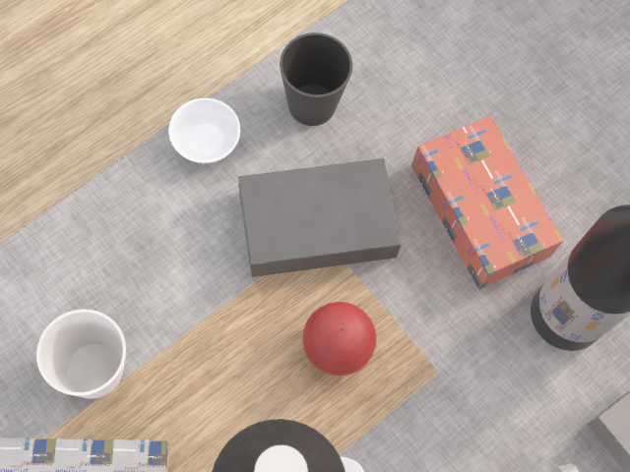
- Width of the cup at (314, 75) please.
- Roughly 0.08 m.
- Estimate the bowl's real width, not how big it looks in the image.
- That'd be about 0.08 m.
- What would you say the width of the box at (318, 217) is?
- 0.12 m
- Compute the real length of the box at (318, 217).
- My estimate is 0.17 m.
